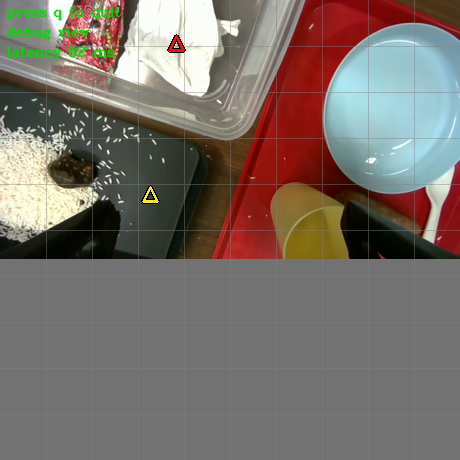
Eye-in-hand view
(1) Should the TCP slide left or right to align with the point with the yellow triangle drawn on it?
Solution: Left.
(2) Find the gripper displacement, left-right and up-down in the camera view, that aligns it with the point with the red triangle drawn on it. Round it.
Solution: Left 2 inches, up 2 inches.
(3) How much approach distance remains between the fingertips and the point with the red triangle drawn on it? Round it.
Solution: Around 6 inches.
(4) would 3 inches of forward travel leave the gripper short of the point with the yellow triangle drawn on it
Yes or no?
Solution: Yes.
